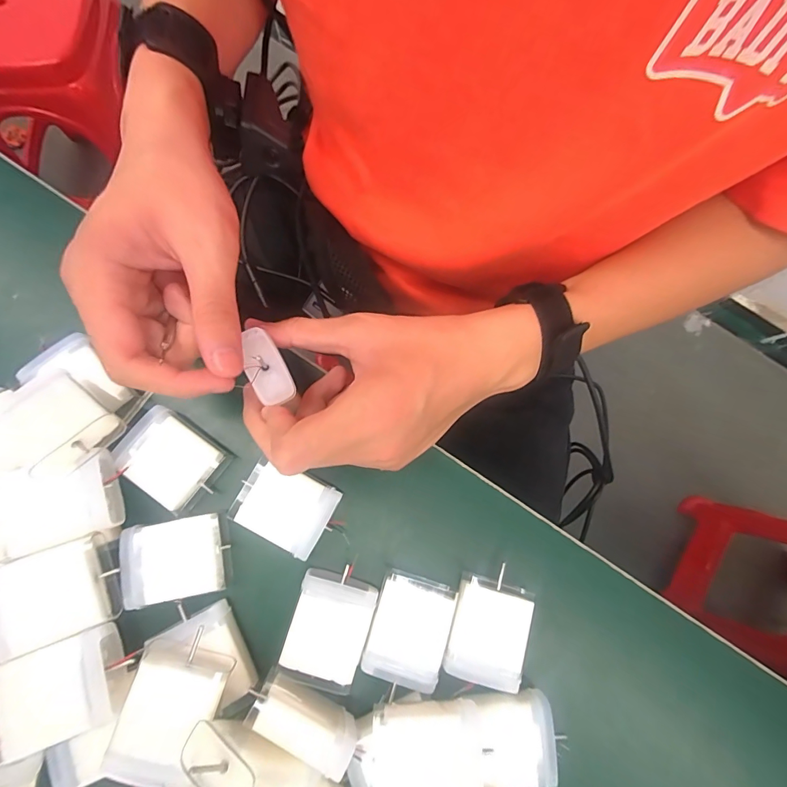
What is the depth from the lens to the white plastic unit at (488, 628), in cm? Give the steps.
Opposite edges: (504, 563), (478, 685)
True size parallel to the image plane ≈ 6.9 cm
Size in pixels = √((504 - 478)² + (685 - 563)²) = 125 px
Focal length ≈ 410 px
Distance = focal length × true size / size in pixels = 410 × 6.9 / 125 = 22.6 cm
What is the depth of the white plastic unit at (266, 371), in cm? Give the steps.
Opposite edges: (246, 329), (284, 405)
True size parallel to the image plane ≈ 4.4 cm
Size in pixels = √((284 - 246)² + (405 - 329)²) = 85 px
Distance = focal length × true size / size in pixels = 410 × 4.4 / 85 = 21.2 cm
